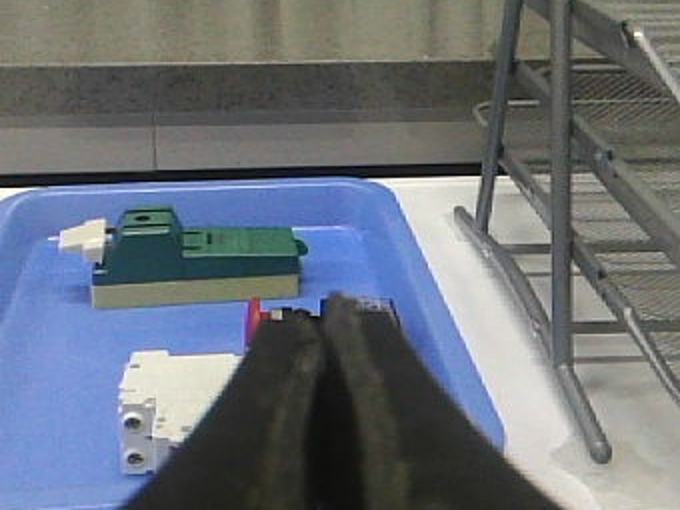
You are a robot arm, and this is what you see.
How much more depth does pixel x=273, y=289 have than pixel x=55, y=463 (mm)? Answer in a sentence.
Along the optical axis, pixel x=273, y=289 is offset behind pixel x=55, y=463 by 136 mm.
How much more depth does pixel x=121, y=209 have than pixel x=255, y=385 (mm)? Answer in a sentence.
Along the optical axis, pixel x=121, y=209 is offset behind pixel x=255, y=385 by 562 mm.
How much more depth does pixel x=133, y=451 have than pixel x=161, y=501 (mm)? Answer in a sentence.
Along the optical axis, pixel x=133, y=451 is offset behind pixel x=161, y=501 by 351 mm.
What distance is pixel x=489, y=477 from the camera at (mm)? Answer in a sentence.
Along the camera's viewing axis, pixel x=489, y=477 is 81 mm out.
